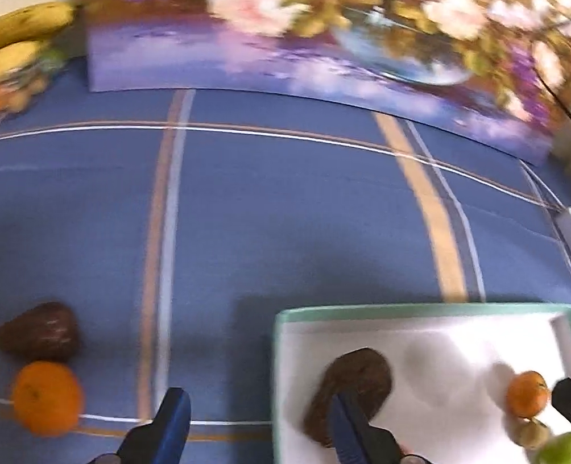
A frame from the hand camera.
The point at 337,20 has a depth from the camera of 293mm.
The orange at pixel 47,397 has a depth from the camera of 120mm.
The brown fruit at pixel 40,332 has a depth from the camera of 139mm.
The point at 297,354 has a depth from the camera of 188mm.
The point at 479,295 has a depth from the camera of 249mm.
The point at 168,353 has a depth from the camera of 174mm.
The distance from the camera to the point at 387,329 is 207mm.
